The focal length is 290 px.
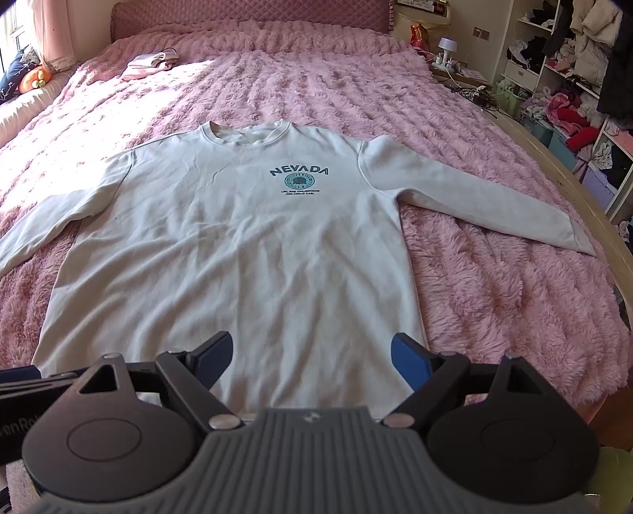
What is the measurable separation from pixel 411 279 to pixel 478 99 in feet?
4.369

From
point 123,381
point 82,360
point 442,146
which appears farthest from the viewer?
point 442,146

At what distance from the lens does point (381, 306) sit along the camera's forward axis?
0.330 m

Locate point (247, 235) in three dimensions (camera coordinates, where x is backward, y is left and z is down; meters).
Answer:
(-0.382, 0.086, -0.041)

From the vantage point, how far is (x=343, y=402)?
10.24 inches

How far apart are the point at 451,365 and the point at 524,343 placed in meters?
0.319

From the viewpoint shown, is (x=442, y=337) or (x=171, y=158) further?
(x=171, y=158)

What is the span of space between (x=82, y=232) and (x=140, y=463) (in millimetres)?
482

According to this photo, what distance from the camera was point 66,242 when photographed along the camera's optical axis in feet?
1.155

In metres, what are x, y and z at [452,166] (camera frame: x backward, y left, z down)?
(-0.545, -0.288, -0.208)

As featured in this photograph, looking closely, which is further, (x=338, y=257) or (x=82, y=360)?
(x=338, y=257)

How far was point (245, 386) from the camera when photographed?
0.262 metres

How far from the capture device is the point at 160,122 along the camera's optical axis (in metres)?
0.622

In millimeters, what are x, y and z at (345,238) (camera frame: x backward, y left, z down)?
(-391, -43, -37)

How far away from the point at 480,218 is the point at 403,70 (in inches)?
43.15

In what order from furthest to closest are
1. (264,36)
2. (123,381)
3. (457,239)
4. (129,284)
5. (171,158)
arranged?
(264,36) → (171,158) → (457,239) → (129,284) → (123,381)

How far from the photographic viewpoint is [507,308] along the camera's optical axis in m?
0.335

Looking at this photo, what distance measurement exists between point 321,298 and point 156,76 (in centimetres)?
131.1

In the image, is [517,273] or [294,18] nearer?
[517,273]

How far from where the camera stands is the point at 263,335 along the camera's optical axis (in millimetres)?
296

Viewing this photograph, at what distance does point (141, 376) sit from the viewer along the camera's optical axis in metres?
0.079

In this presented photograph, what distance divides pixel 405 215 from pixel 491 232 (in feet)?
0.511

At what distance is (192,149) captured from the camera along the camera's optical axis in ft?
1.713
